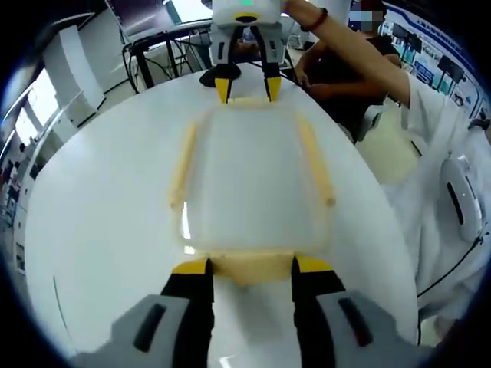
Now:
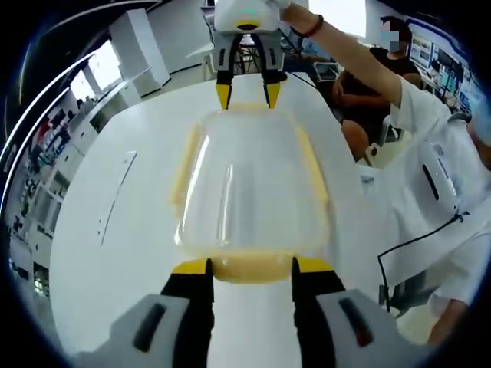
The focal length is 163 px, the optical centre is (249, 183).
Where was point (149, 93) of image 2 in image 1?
[85, 120]
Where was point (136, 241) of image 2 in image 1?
out of view
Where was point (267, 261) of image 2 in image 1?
moved
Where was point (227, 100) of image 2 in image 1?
moved
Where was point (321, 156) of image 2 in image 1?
[371, 277]
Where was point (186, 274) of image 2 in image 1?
on the gripper
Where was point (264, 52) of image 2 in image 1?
moved
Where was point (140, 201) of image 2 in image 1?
out of view
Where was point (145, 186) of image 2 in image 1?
out of view
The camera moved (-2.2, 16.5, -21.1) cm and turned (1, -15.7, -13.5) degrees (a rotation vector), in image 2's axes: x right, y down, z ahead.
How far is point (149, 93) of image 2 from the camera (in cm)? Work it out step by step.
Same point in image 1: (85, 120)
Lens distortion: too large to triangulate
Estimated depth ≈ 275.8 cm
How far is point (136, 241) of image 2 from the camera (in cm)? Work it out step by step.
Same point in image 1: out of view, so can't triangulate
Estimated depth ≈ 23.4 cm
